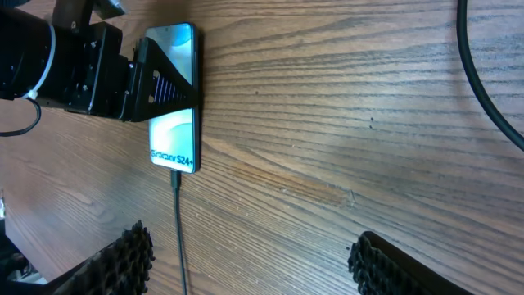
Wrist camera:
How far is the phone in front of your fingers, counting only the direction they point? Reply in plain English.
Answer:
About 20.4cm, forward only.
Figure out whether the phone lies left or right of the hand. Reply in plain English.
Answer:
The phone? left.
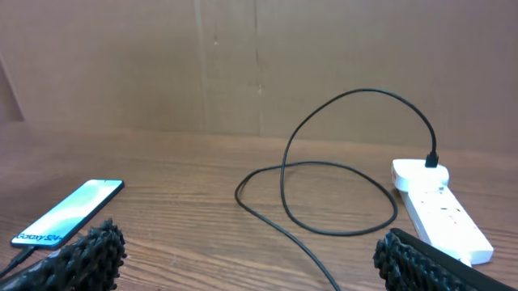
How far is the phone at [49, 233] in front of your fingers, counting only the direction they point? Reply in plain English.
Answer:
About 20.6cm, forward only.
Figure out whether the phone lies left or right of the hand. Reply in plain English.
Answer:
The phone? left.
